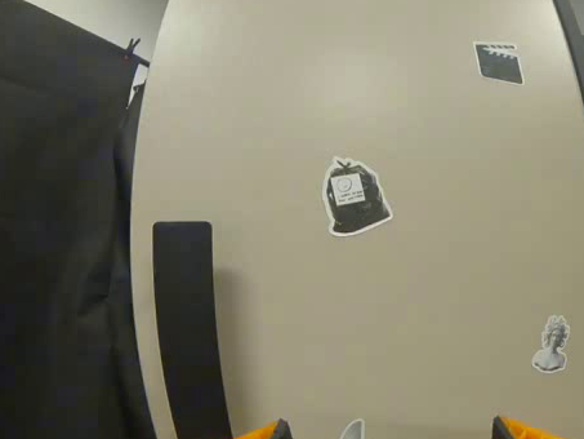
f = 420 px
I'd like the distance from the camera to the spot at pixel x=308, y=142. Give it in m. 0.27
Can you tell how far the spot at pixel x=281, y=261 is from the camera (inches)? 10
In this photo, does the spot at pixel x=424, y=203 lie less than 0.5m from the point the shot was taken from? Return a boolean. True
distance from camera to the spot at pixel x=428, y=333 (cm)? 26
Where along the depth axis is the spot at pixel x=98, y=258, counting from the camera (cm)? 90
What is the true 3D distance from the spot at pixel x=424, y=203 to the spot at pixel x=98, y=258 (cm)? 85
